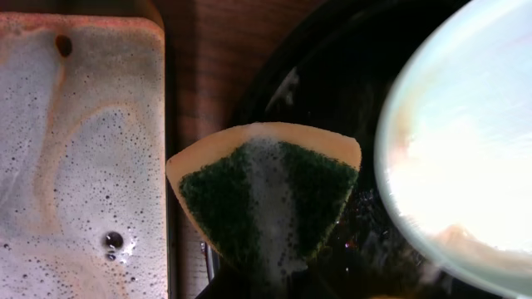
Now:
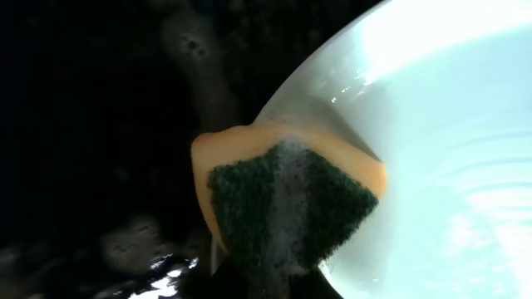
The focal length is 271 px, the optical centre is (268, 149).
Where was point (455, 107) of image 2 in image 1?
out of view
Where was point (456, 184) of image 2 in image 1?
out of view
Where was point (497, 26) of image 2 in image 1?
out of view
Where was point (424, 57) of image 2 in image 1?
out of view
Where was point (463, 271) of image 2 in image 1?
out of view
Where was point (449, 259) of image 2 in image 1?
out of view
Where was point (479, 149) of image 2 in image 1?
out of view
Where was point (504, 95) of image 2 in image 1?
out of view
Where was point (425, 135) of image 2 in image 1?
out of view
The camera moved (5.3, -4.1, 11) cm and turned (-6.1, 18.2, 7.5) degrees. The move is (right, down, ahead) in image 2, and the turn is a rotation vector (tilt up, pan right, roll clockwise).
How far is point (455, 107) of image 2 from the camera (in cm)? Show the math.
In image 1: out of view, so can't triangulate
Estimated depth ≈ 10.5 cm
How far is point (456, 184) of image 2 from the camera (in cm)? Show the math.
In image 1: out of view, so can't triangulate
Estimated depth ≈ 11.4 cm
